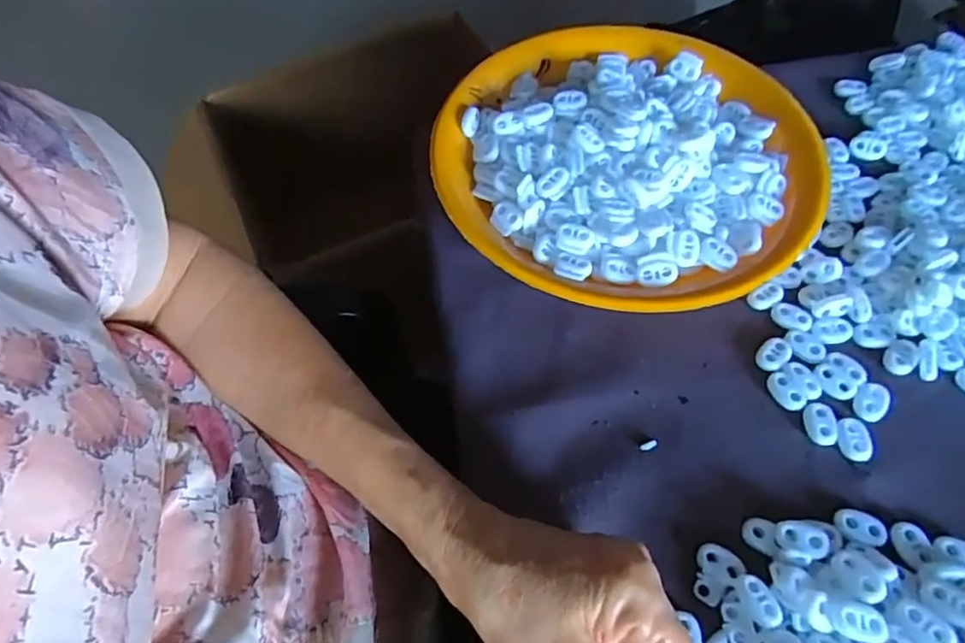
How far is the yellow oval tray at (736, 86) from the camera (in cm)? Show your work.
Edges: (428, 167), (828, 167)
Physical span ≈ 26.3 cm
Span in pixels = 828 − 428 = 400 px
Focal length ≈ 590 px
Distance from the camera = focal length × physical span ÷ span in pixels = 590 × 26.3 ÷ 400 = 38.8 cm
